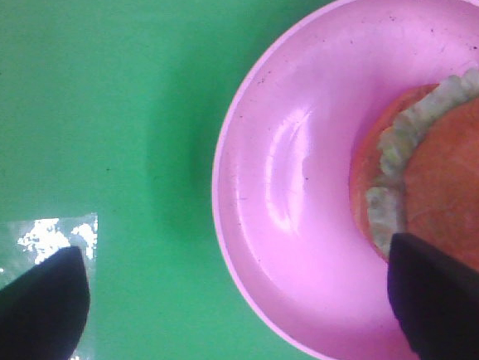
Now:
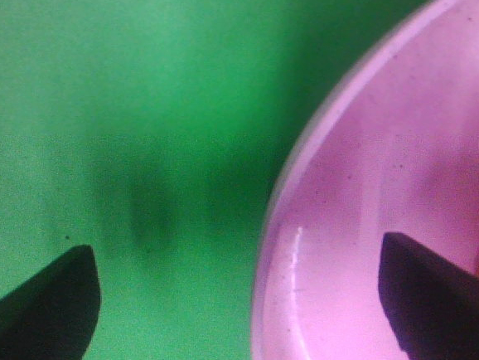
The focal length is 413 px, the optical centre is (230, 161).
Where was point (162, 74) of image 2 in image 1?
[164, 77]
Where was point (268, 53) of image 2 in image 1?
[219, 66]
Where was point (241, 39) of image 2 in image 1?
[204, 59]
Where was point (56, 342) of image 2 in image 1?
on the gripper
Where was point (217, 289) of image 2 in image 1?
[197, 202]
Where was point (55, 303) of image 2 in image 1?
on the gripper
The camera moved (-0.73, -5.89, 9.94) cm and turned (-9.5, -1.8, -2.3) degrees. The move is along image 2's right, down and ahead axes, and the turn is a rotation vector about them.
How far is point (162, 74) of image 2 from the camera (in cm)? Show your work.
Match in image 1: (164, 77)
Lens distortion: small
Without the rotation = (164, 77) rotated by (9.5, 1.8, 2.3) degrees = (179, 1)
Shift in y = 1 - 74 = -73 px
Pixels from centre = 1 - 161 = -160 px
Depth = (focal length · move down - pixels from centre · move ahead) / shift = (413 · (-5.89) - (-160) · 9.94) / (-73) = (-2432.57 - (-1590.4)) / (-73) = -842.17 / (-73) = 11.5 cm
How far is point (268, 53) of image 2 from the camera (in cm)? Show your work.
Match in image 1: (219, 66)
Lens distortion: small
Without the rotation = (219, 66) rotated by (9.5, 1.8, 2.3) degrees = (237, -10)
Shift in y = -10 - 53 = -63 px
Pixels from centre = -10 - 161 = -171 px
Depth = (focal length · move down - pixels from centre · move ahead) / shift = (413 · (-5.89) - (-171) · 9.94) / (-63) = (-2432.57 - (-1699.74)) / (-63) = -732.83 / (-63) = 11.6 cm
